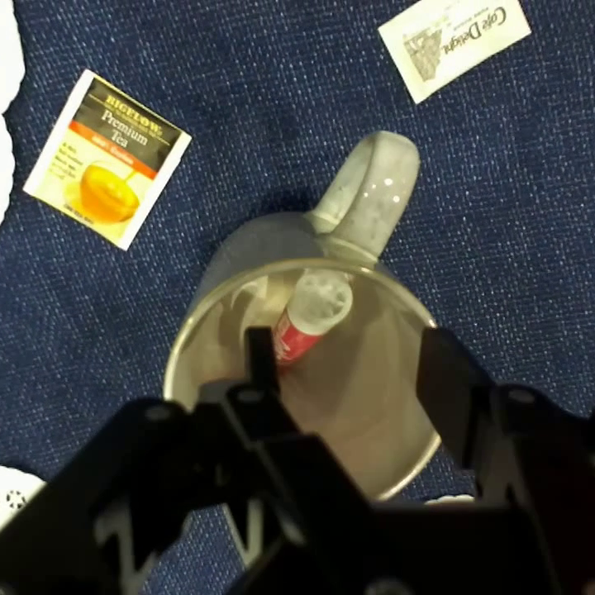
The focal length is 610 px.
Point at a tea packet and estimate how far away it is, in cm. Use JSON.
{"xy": [107, 161], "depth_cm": 28.4}
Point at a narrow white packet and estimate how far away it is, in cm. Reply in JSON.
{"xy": [454, 45], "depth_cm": 26.9}
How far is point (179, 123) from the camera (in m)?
0.282
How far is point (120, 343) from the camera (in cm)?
31.2
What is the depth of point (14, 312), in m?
0.310
